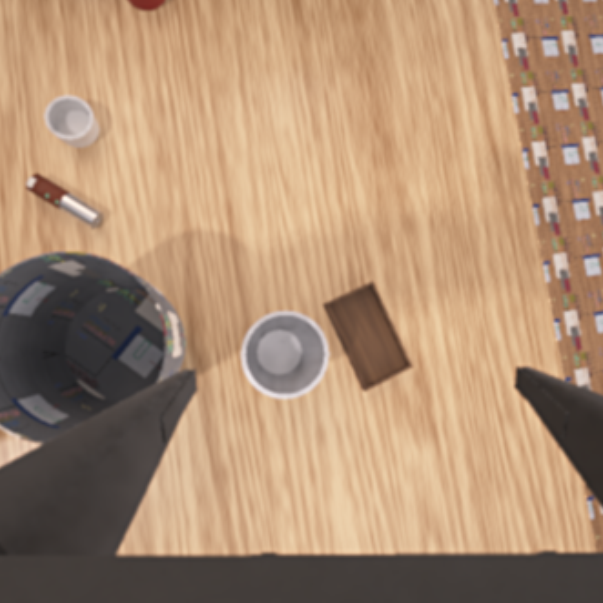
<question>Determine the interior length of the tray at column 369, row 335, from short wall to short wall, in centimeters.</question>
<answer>9 centimetres</answer>
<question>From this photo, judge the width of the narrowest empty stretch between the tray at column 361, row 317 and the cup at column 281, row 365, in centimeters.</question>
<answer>3 centimetres</answer>
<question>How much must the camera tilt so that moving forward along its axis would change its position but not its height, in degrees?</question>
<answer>82 deg</answer>
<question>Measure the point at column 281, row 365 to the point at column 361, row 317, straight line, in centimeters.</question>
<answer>9 centimetres</answer>
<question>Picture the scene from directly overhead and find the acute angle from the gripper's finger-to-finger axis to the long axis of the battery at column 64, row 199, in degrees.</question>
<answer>31 deg</answer>
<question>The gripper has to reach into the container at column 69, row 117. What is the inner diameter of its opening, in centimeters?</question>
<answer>3 centimetres</answer>
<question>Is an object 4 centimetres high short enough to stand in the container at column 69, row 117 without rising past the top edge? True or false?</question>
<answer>false</answer>
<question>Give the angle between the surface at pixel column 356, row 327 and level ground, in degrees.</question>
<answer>0 deg</answer>
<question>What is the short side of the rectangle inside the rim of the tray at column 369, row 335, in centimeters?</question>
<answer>5 centimetres</answer>
